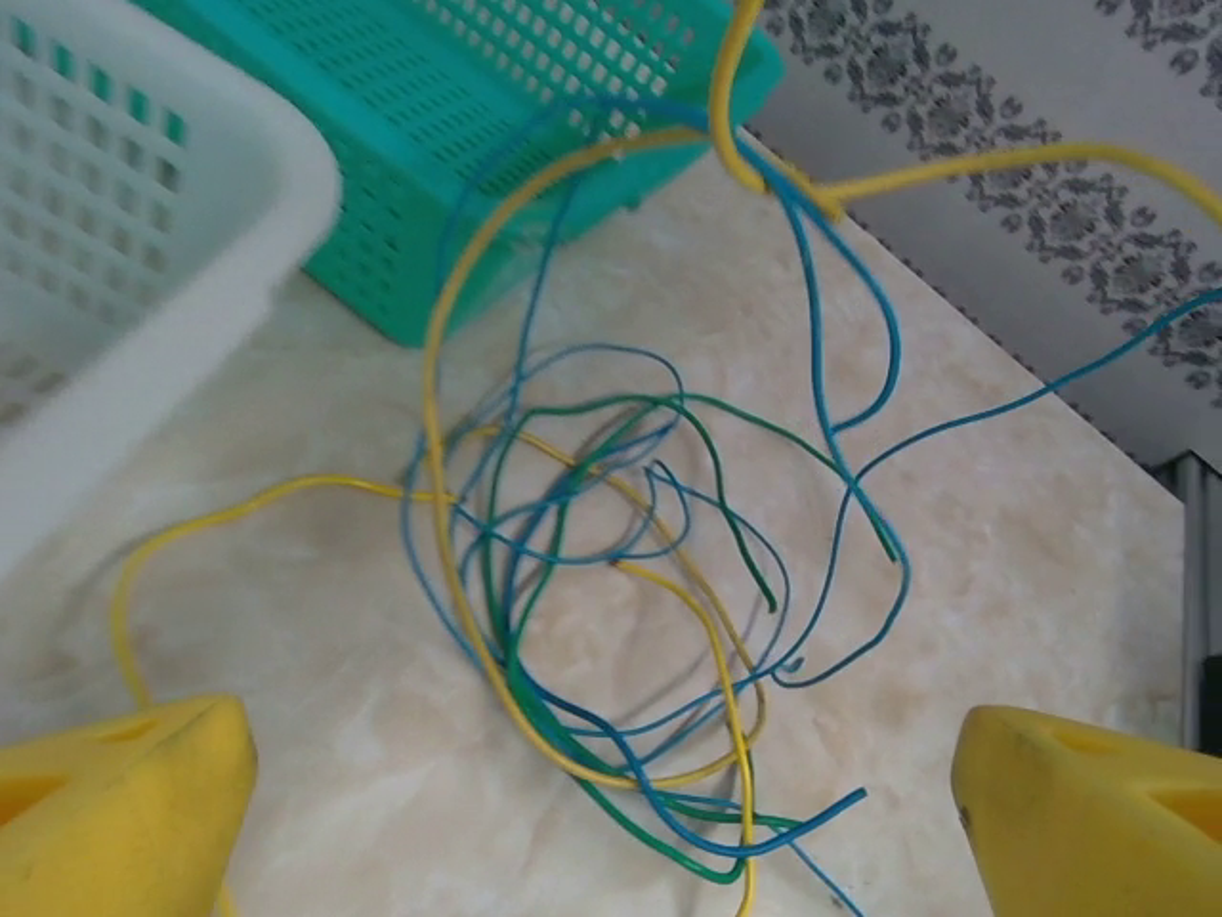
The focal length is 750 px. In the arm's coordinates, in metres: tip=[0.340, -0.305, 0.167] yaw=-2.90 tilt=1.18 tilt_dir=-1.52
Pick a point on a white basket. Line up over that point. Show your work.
White basket: pixel (167, 190)
Where the gripper would land: (372, 907)
Gap right in the picture ~ -0.102 m
Gap up in the picture ~ 0.151 m
Picture right, in the arm's axes = (cos(yaw), sin(yaw)) = (cos(-2.90), sin(-2.90)) = (-0.971, -0.239)
Picture up, in the arm's axes = (-sin(yaw), cos(yaw)) = (0.239, -0.971)
Move = gap right * picture right + gap up * picture up = -0.102 * (-0.971, -0.239) + 0.151 * (0.239, -0.971) = (0.135, -0.122) m
Target = tip + move = (0.340, -0.305) + (0.135, -0.122) = (0.475, -0.427) m
Length of the move = sqrt(0.135**2 + (-0.122)**2) = 0.182 m
Lined up before moving (within 0.02 m)? 0.182 >= 0.02, so no
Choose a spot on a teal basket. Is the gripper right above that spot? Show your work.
Teal basket: pixel (413, 86)
Where the gripper would land: (372, 907)
Gap right in the picture ~ -0.058 m (measured in the arm's xy plane; from this camera angle, the point appears right of the landing spot)
Gap up in the picture ~ 0.377 m
Picture right, in the arm's axes = (cos(yaw), sin(yaw)) = (cos(-2.90), sin(-2.90)) = (-0.971, -0.239)
Picture up, in the arm's axes = (-sin(yaw), cos(yaw)) = (0.239, -0.971)
Move = gap right * picture right + gap up * picture up = -0.058 * (-0.971, -0.239) + 0.377 * (0.239, -0.971) = (0.146, -0.352) m
Target = tip + move = (0.340, -0.305) + (0.146, -0.352) = (0.486, -0.657) m
Length of the move = sqrt(0.146**2 + (-0.352)**2) = 0.381 m
Lined up (within 0.02 m)? 0.381 >= 0.02, so no
